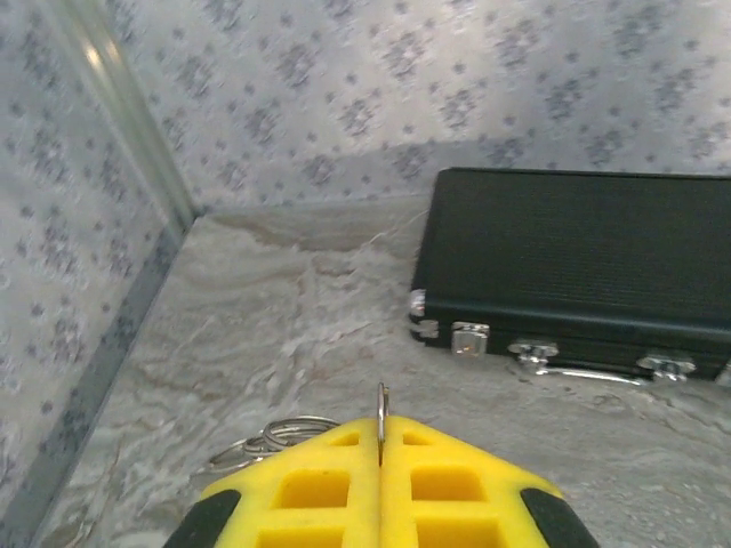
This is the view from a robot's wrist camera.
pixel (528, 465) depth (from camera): 324 millimetres
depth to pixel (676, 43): 448 millimetres
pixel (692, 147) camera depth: 525 millimetres
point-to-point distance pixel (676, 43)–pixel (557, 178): 184 millimetres
